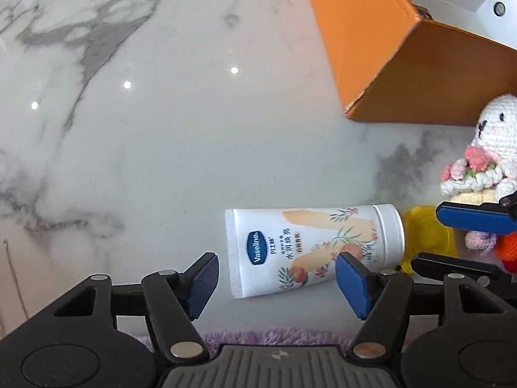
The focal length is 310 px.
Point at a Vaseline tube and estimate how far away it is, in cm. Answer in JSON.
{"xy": [277, 249], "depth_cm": 17.3}
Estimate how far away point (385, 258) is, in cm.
18.9
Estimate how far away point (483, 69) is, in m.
0.176
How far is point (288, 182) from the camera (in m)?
0.219
